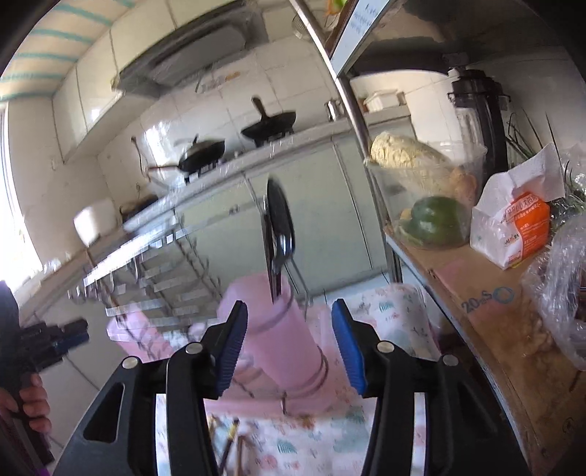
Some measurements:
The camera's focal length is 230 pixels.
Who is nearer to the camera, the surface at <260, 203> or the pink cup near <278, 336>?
the pink cup near <278, 336>
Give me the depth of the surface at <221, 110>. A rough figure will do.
approximately 122 cm
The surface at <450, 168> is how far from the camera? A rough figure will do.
approximately 30 cm
